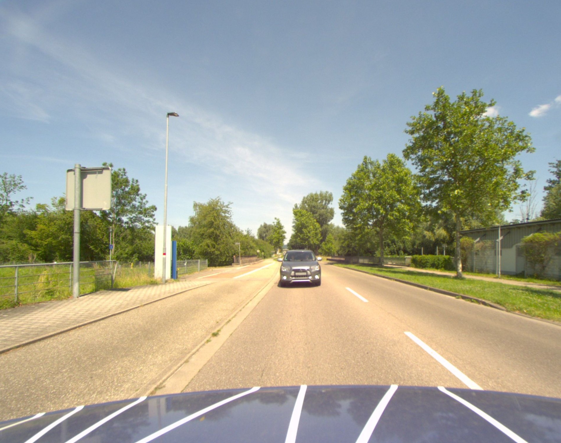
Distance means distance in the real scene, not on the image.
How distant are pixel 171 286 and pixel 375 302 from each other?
9277mm

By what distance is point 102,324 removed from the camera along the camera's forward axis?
5.97 meters

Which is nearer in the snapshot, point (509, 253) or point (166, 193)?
point (166, 193)

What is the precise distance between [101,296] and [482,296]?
13.2 metres

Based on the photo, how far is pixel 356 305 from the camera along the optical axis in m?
7.85

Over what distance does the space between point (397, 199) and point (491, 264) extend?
10.6 m

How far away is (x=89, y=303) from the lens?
7919 millimetres

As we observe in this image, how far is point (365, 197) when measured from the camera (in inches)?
1213

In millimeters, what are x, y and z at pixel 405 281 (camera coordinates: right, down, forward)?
(6628, 3193, 13374)

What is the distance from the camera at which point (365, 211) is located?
29485 millimetres

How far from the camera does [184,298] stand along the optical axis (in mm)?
9243

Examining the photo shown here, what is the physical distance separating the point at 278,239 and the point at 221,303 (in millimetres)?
62263

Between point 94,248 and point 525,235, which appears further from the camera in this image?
point 94,248

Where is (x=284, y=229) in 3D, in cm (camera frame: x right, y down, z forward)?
(132, 228, 7243)

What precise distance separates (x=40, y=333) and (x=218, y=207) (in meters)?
30.7

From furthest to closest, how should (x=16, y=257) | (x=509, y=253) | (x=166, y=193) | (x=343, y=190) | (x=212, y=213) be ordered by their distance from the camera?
1. (x=16, y=257)
2. (x=212, y=213)
3. (x=343, y=190)
4. (x=509, y=253)
5. (x=166, y=193)

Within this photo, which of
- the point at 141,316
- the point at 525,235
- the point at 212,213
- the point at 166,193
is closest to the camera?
the point at 141,316

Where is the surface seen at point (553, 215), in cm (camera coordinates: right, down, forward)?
(3657, -89, 3296)

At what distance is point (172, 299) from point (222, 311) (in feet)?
8.26

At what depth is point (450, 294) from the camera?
363 inches

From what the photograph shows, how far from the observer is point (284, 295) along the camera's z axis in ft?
32.6

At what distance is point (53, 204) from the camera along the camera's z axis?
3928 cm
